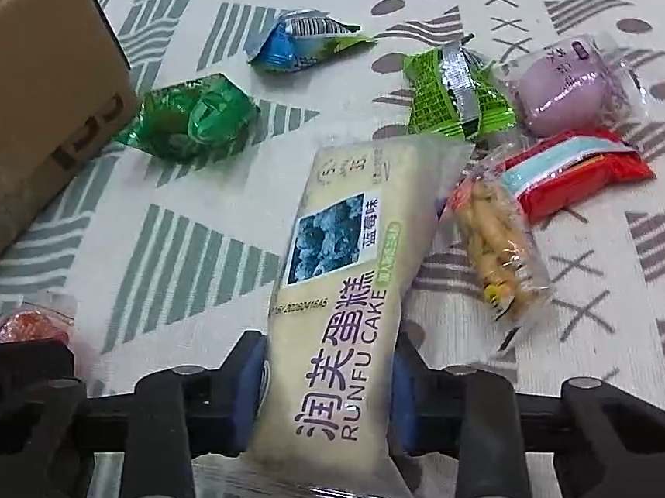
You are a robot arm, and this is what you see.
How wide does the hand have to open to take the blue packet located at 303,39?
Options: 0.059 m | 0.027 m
0.027 m
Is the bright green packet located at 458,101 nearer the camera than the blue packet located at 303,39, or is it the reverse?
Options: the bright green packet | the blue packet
the bright green packet
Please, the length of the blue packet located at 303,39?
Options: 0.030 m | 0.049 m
0.049 m
